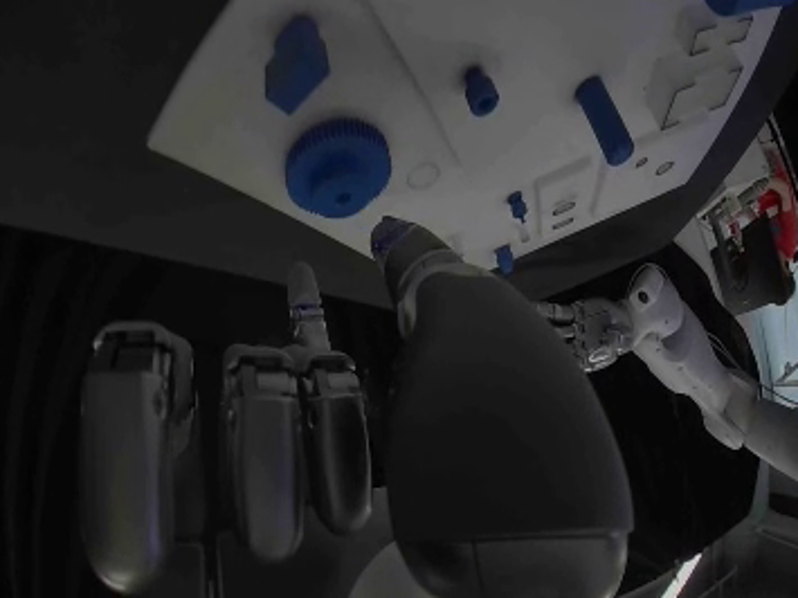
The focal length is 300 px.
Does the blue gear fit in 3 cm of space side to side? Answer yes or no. No
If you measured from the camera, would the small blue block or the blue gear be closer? The small blue block
